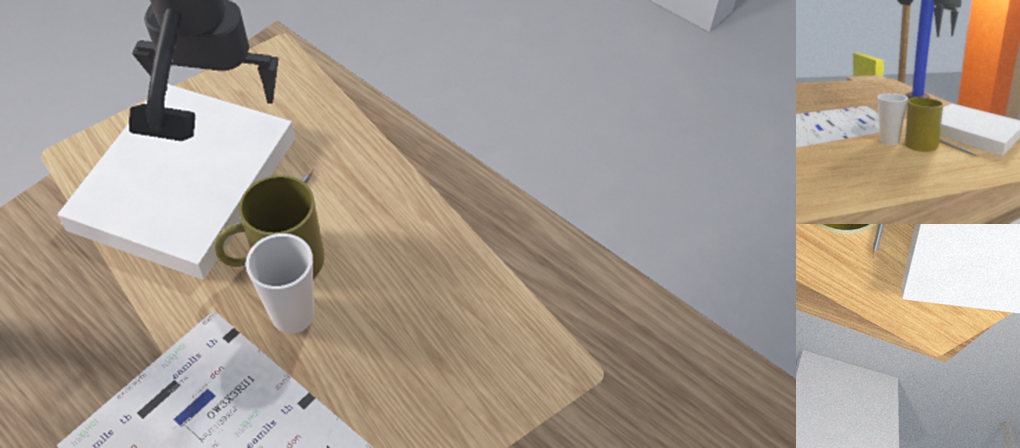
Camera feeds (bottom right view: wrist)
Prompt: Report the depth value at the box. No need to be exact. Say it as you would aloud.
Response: three hundred thirty millimetres

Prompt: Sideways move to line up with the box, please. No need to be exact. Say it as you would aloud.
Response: right by one hundred five millimetres

